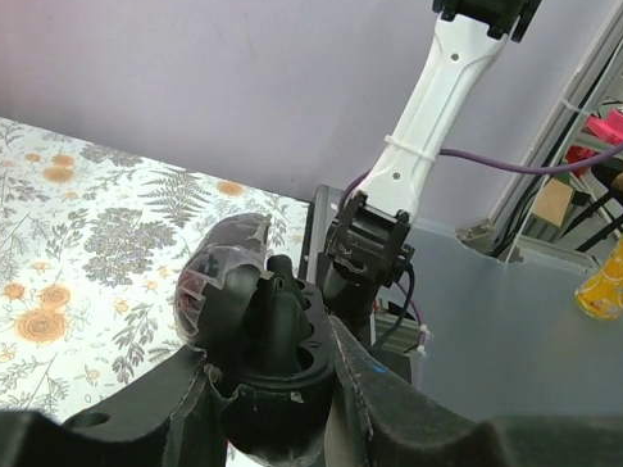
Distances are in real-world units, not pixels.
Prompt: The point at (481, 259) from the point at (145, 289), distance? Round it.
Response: 52 centimetres.

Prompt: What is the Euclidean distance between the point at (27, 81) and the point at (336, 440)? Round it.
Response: 85 centimetres.

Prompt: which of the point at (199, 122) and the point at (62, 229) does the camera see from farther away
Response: The point at (199, 122).

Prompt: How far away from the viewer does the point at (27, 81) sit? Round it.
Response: 76 centimetres.

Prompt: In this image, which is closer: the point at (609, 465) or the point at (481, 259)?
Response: The point at (609, 465).

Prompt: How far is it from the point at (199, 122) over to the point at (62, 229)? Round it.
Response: 29 centimetres.

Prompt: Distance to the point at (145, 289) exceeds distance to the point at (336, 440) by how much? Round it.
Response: 44 centimetres.

